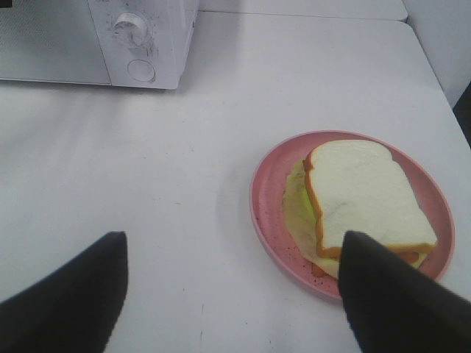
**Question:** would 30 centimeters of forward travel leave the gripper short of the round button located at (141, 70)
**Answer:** yes

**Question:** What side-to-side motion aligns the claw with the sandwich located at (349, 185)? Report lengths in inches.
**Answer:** Roughly 4.7 inches right.

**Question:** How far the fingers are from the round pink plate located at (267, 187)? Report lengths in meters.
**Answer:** It's 0.303 meters.

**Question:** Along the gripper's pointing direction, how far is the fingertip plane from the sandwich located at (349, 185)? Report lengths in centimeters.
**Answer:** Approx. 23.4 centimeters.

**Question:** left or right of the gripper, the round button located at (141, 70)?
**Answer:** I'm going with left.

